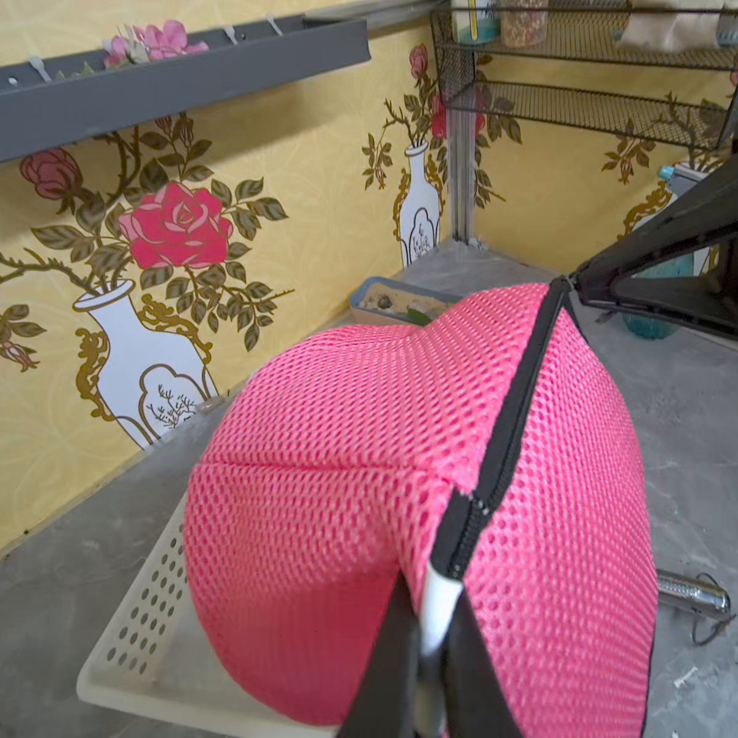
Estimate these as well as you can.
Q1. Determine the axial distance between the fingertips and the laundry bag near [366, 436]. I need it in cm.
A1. 3.4 centimetres forward.

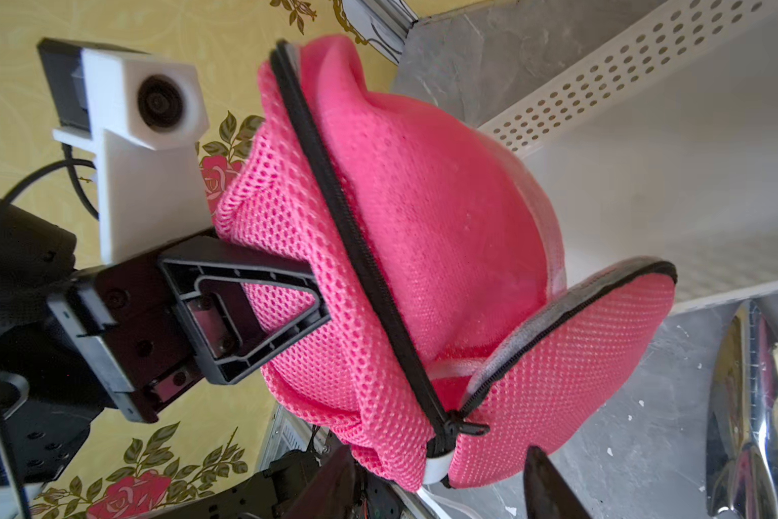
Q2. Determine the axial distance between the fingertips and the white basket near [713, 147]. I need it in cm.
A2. 28.3 centimetres forward.

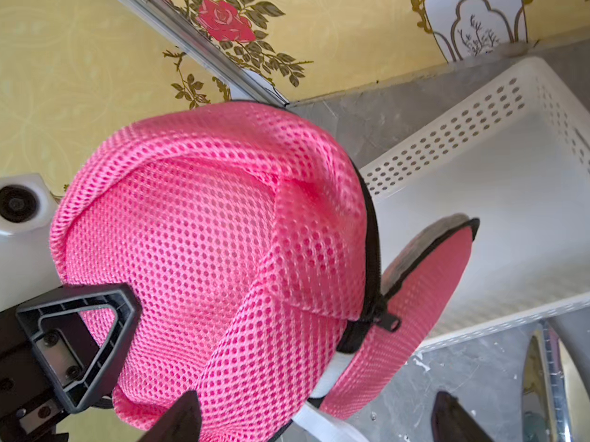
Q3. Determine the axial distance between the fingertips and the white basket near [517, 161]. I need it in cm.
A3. 34.6 centimetres forward.

